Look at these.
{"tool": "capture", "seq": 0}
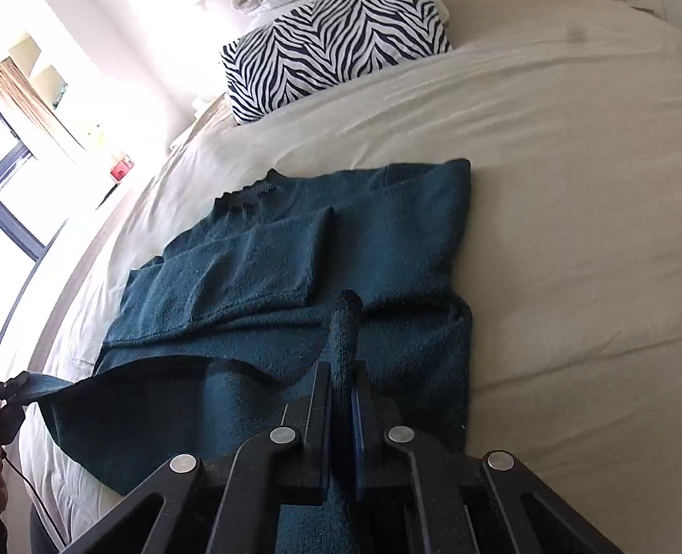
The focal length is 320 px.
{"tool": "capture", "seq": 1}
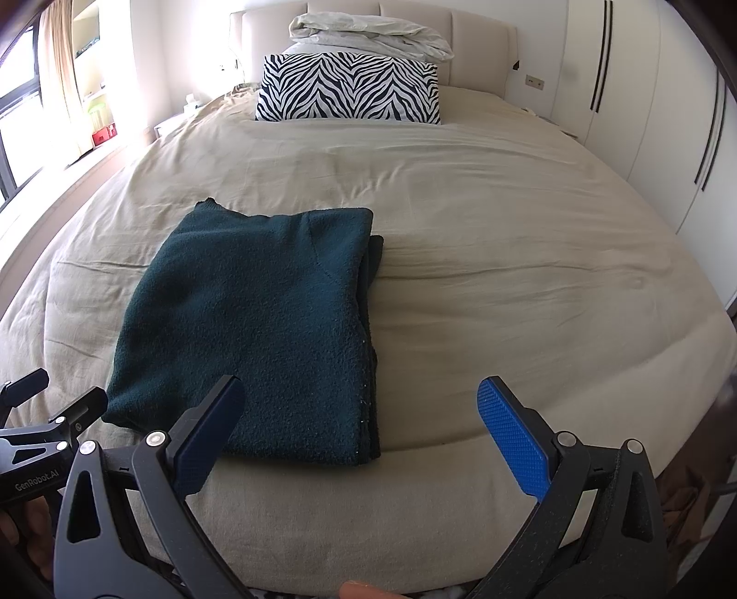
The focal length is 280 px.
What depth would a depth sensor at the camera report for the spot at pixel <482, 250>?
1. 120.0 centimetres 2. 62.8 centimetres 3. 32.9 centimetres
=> 3
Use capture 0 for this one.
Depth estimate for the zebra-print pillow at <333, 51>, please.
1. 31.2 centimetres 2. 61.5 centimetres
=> 2
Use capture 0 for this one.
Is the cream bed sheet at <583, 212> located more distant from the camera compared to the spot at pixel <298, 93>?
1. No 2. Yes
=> 1
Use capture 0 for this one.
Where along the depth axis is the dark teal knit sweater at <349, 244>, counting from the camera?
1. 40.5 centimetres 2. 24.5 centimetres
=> 2
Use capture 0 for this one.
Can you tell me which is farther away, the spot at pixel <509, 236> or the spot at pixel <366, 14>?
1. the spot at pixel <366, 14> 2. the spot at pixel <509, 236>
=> 1
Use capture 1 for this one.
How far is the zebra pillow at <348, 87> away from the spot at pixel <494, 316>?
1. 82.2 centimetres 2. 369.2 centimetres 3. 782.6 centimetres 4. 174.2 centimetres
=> 1
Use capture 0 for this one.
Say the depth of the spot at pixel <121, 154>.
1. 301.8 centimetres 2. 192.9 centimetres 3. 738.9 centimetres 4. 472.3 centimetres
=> 2
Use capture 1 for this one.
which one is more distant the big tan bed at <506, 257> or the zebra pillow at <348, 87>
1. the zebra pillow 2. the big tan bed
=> 1
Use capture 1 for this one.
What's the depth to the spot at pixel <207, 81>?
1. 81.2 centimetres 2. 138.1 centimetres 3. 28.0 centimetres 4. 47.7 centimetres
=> 2
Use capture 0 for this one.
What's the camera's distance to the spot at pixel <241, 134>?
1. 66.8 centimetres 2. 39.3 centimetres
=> 1
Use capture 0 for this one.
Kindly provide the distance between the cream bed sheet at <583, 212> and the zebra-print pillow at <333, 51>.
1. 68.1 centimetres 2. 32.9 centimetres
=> 1
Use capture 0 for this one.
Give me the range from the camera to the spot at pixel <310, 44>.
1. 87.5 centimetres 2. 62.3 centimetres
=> 2
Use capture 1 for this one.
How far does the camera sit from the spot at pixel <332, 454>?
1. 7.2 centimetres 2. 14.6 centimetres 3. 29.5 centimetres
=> 2
